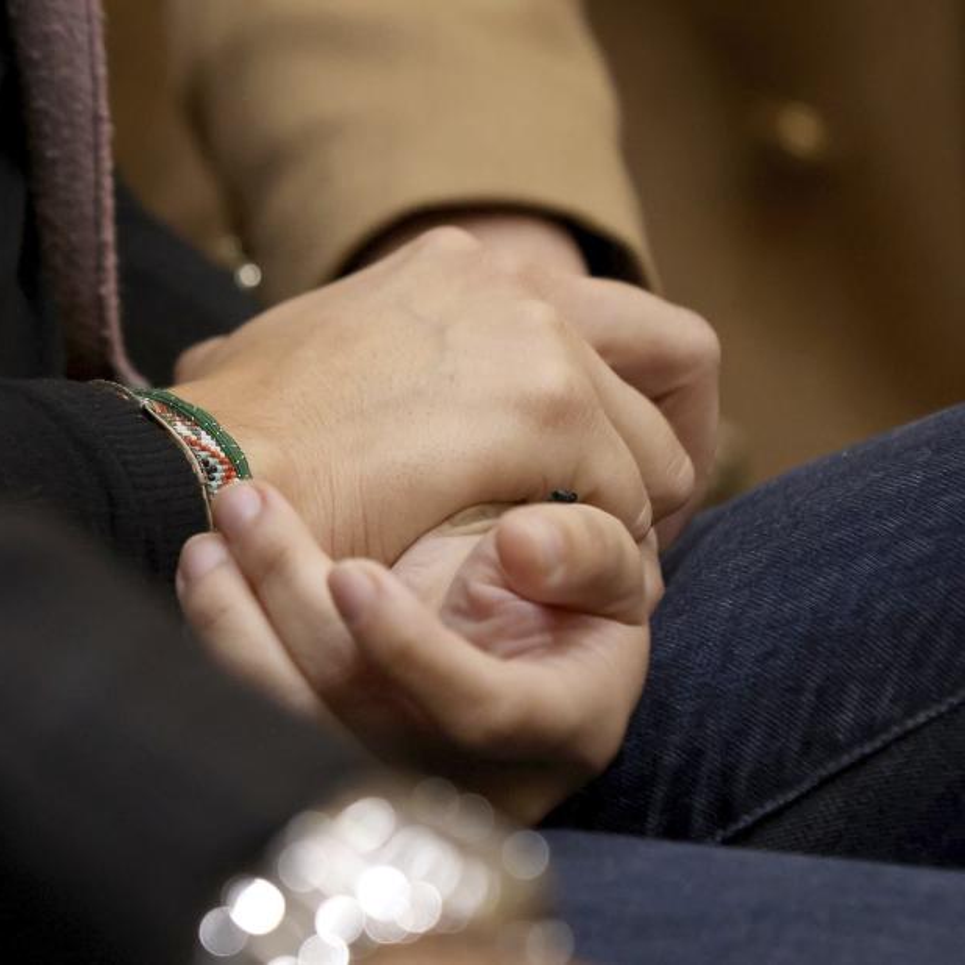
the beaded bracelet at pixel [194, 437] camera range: 583 millimetres.
